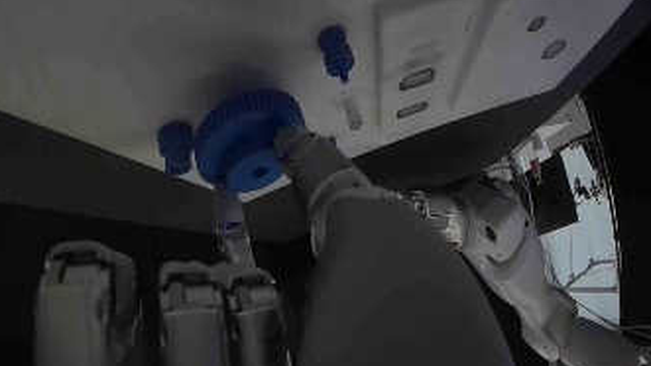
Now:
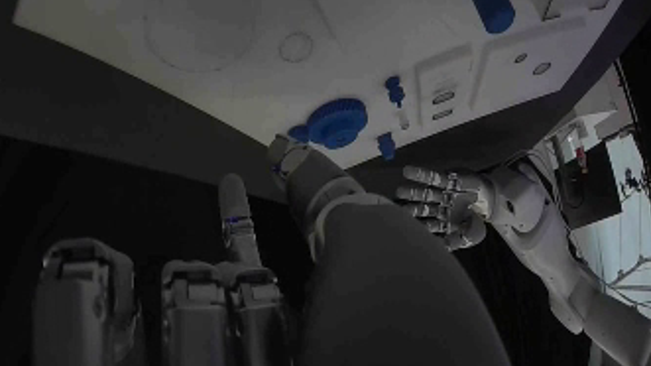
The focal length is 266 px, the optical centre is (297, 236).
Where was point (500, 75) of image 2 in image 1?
[501, 52]
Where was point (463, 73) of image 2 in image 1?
[454, 36]
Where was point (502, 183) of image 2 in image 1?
[478, 204]
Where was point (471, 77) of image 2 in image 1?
[461, 48]
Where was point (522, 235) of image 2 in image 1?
[498, 264]
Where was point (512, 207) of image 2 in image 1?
[493, 234]
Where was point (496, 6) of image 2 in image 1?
moved
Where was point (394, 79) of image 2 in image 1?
[335, 33]
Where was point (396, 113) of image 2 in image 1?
[341, 102]
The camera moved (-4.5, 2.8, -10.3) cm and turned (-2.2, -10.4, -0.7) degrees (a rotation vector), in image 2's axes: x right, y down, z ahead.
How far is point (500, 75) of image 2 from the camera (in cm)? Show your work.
Match in image 1: (501, 52)
Lens distortion: too large to triangulate
Depth by eye ≈ 20.4 cm
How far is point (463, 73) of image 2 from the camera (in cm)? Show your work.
Match in image 1: (454, 36)
Lens distortion: too large to triangulate
Depth by eye ≈ 19.7 cm
